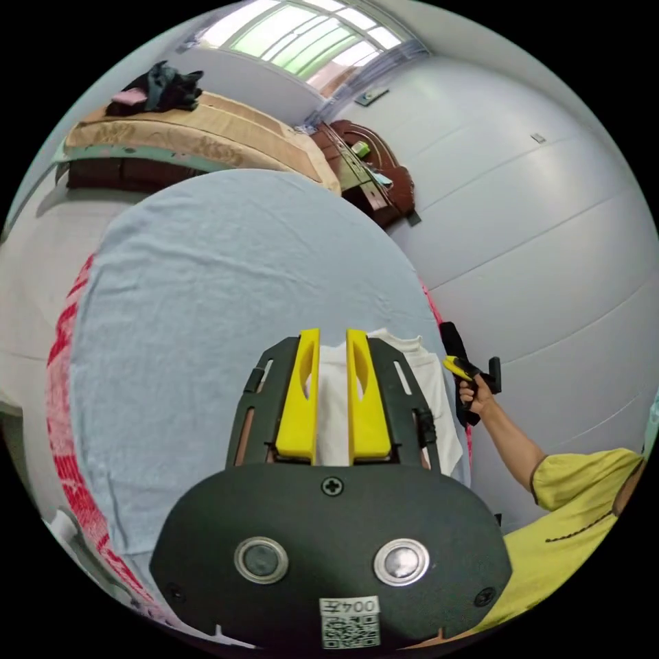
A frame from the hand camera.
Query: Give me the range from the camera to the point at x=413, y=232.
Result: 126.3 cm
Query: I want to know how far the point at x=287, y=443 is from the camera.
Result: 6.2 cm
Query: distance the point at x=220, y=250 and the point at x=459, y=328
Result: 129.5 cm
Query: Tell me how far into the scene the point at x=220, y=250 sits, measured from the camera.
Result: 21.0 cm
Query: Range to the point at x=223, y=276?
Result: 20.5 cm
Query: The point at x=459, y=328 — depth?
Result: 108.2 cm
